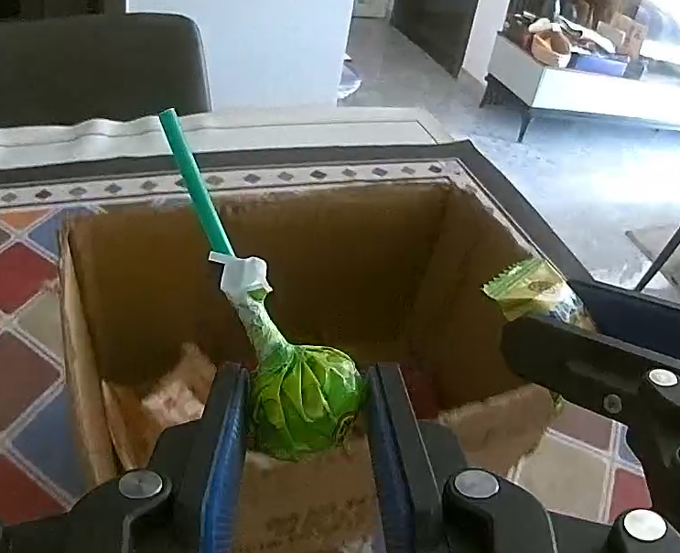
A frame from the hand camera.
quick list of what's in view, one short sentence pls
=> A green-wrapped lollipop, an open cardboard box, a small shiny packet, black gripper jaws, a patterned tablecloth, a dark chair and a cluttered white cabinet.
Where along the depth axis is the open cardboard box at column 360, row 246, counting from the camera? Reply in plain English.
=> Approximately 338 mm.
Who is nearer to the camera, point column 98, row 471 or the green lollipop at column 305, row 411? Reply in plain English.
=> Closer: the green lollipop at column 305, row 411
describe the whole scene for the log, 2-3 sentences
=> A gripper's black jaws are on either side of a round, green-wrapped candy on a stick, with an open cardboard box behind it on a table with a diamond-patterned cloth. Another gripper at the right has a small shiny packet by its jaws. Behind the table are a dark chair, a pale shiny floor and a white cabinet with clutter on top.
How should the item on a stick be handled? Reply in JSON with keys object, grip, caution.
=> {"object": "green-wrapped lollipop", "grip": "close gently around the round head or hold the stick", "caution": "don't squeeze hard, the candy may crack or the wrapper may tear"}
From the camera, how far is point column 319, row 16? Reply in plain English.
=> Maybe 1376 mm.
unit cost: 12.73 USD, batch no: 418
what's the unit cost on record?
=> 12.73 USD
Give me the range from the camera to the packet at column 534, row 287. Reply in plain English.
=> 147 mm, roughly.
